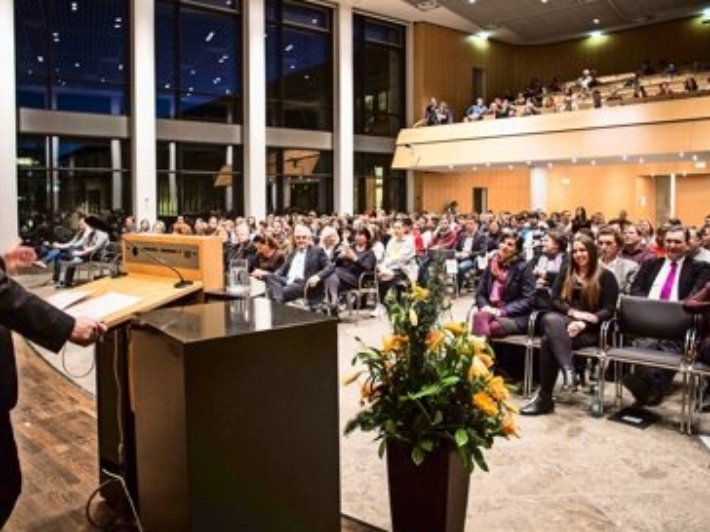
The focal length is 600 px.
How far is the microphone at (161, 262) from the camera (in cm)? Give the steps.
Edges: (134, 246), (184, 286)
Actual size across the view ≈ 24.4 cm
Size in the image = √((184 - 134)² + (286 - 246)²) = 64 px
Depth = focal length · actual size / size in the image = 600 · 24.4 / 64 = 228.8 cm
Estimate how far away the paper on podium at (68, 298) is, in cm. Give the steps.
Edges: (46, 299), (91, 292)
Actual size across the view ≈ 15.9 cm
Size in the image = √((91 - 46)² + (299 - 292)²) = 46 px
Depth = focal length · actual size / size in the image = 600 · 15.9 / 46 = 207.4 cm
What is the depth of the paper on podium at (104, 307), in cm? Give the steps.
Edges: (74, 316), (135, 296)
Actual size across the view ≈ 20.9 cm
Size in the image = √((135 - 74)² + (316 - 296)²) = 64 px
Depth = focal length · actual size / size in the image = 600 · 20.9 / 64 = 195.9 cm
